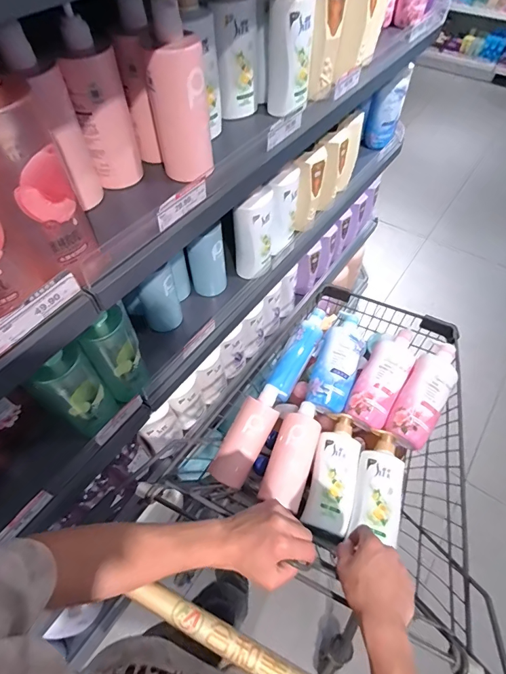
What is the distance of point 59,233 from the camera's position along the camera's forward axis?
409 mm

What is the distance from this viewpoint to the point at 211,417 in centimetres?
108.4

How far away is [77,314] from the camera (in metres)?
0.458

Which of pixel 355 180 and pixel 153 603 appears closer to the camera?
pixel 153 603

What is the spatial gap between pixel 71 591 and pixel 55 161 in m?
0.418

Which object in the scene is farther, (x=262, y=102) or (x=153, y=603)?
(x=262, y=102)

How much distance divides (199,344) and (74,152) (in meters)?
0.419

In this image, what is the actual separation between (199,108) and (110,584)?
1.962 ft

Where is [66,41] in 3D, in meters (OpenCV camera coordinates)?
(-0.222, -0.353, 0.450)

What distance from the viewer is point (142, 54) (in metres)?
0.520

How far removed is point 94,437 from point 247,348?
0.559 m

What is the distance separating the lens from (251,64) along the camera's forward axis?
27.04 inches

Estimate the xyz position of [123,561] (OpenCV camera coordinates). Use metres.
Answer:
(-0.134, 0.230, 0.389)

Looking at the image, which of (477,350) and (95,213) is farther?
(477,350)

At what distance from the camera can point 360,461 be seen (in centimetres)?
74.0

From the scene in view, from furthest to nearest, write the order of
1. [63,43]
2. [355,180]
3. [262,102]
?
[355,180] → [262,102] → [63,43]

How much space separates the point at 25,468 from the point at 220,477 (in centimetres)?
35.0

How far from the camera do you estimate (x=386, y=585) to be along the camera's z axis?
425mm

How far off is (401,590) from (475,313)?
186.2 cm

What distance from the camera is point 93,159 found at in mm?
553

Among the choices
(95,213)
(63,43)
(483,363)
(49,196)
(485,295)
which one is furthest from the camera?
(485,295)

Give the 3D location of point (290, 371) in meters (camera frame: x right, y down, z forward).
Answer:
(0.085, 0.077, 0.861)

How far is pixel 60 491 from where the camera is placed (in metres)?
0.641
